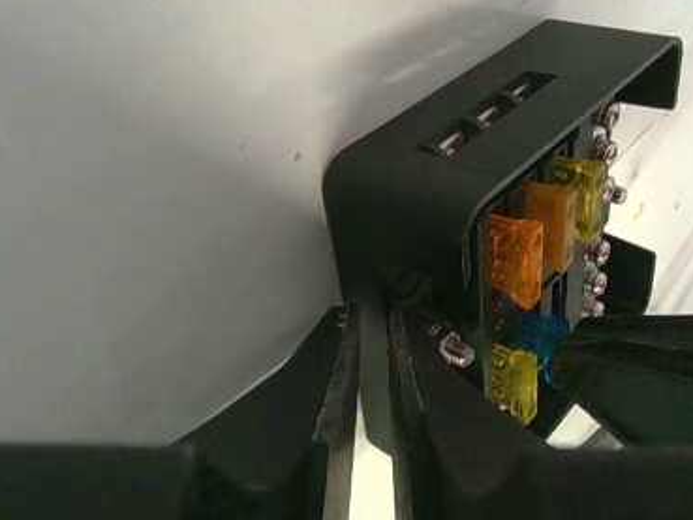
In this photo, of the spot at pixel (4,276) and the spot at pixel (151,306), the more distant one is the spot at pixel (151,306).
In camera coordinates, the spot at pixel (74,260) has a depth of ten centimetres.
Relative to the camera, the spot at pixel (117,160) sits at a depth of ten centimetres.
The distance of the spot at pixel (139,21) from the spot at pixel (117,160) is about two centimetres.
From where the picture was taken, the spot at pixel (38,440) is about eleven centimetres away.
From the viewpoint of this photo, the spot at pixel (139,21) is ten centimetres away.
